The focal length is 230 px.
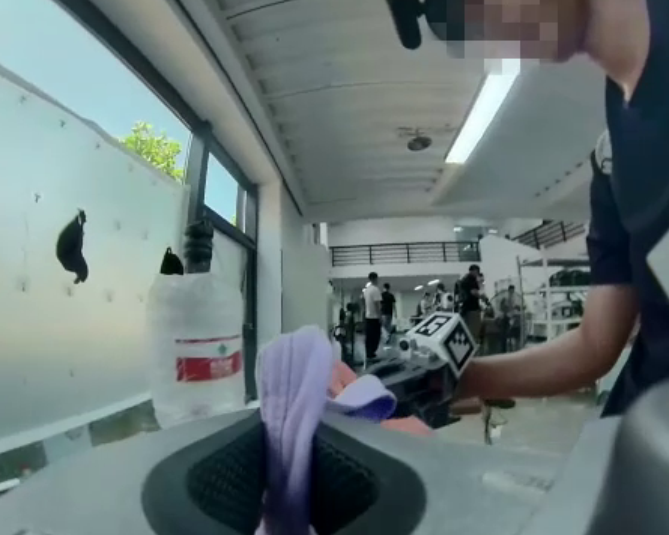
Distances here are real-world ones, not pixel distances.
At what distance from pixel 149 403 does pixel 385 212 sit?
3.413m

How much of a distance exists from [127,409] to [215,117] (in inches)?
73.06

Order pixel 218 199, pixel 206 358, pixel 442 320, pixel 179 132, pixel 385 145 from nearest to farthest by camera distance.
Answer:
pixel 442 320 → pixel 206 358 → pixel 179 132 → pixel 218 199 → pixel 385 145

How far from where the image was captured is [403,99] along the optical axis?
170.6 centimetres

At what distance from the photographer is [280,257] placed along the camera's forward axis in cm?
207.9

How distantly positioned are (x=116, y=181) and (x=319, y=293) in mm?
1654

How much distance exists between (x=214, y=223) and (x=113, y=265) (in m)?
0.809

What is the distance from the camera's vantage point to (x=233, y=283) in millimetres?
1711

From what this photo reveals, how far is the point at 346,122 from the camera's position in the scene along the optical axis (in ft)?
6.379

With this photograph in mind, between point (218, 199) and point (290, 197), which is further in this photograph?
point (290, 197)

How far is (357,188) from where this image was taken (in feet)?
10.320

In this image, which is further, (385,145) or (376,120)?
(385,145)

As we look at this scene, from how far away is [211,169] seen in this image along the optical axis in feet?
5.130

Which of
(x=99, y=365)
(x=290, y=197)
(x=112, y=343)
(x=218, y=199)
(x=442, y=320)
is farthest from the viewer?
(x=290, y=197)

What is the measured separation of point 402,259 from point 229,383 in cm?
475.9

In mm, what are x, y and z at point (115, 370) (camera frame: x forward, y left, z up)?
(597, 888, -418)

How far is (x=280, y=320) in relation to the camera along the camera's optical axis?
1.957m

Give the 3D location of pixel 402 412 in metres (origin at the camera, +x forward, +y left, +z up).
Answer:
(0.282, -0.102, -0.195)

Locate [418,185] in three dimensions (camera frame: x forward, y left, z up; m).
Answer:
(3.090, -1.158, 1.106)

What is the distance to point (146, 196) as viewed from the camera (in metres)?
0.881

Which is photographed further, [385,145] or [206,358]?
[385,145]

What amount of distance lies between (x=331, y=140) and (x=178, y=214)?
1660 millimetres

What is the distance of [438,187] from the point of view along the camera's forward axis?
2971 millimetres
